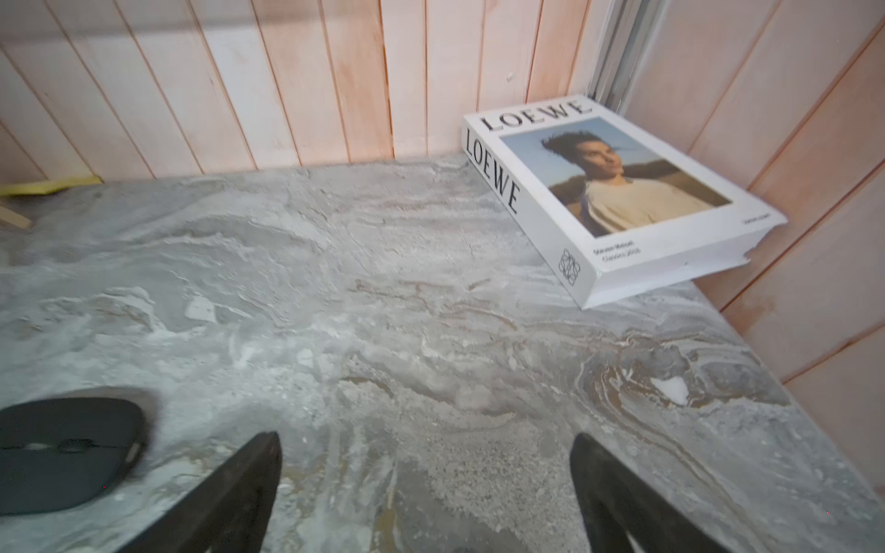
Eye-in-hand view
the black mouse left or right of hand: Left.
